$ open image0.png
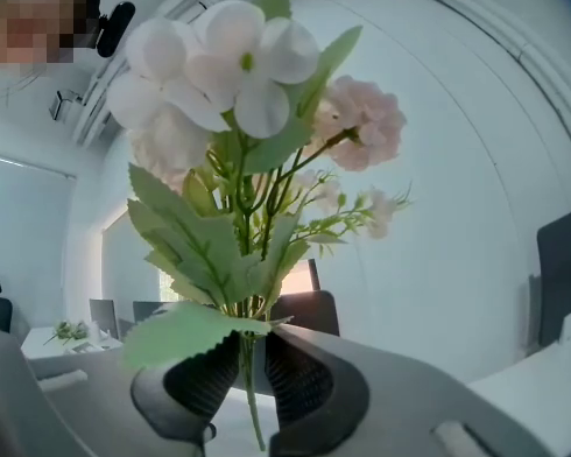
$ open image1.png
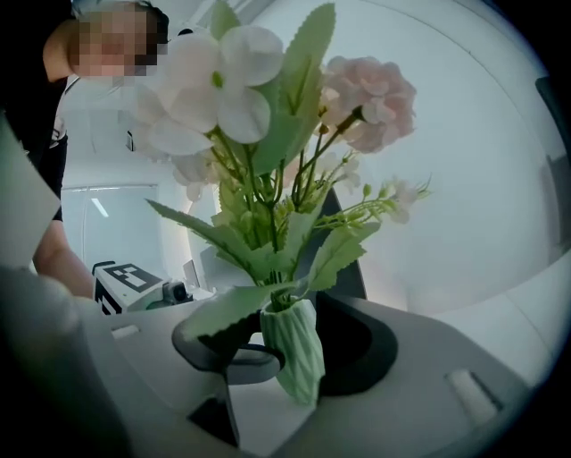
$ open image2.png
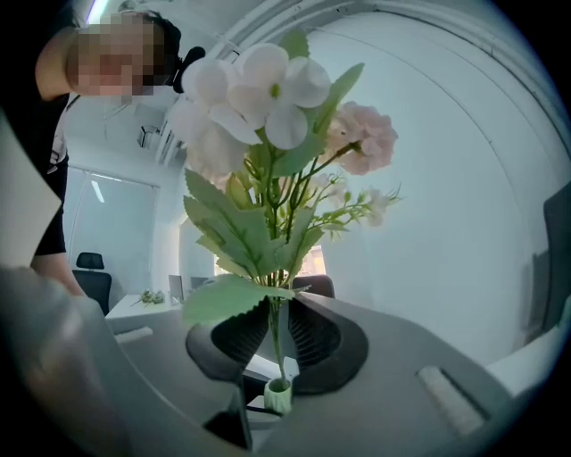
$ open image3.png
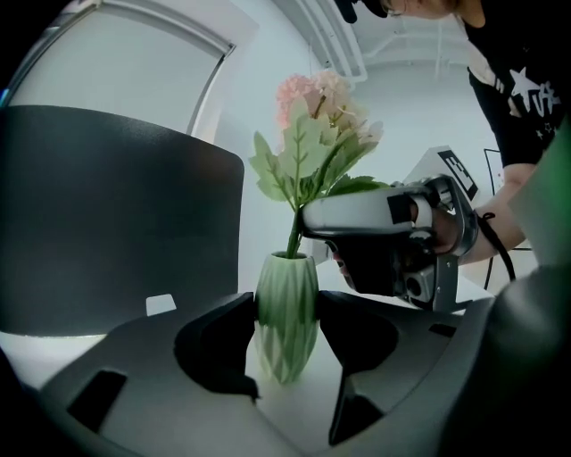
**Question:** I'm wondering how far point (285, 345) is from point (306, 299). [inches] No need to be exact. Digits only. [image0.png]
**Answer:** 10

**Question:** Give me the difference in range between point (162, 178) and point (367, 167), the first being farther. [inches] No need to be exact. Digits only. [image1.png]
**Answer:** 50

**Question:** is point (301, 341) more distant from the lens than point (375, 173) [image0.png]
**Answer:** no

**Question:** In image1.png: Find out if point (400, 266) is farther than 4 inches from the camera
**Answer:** yes

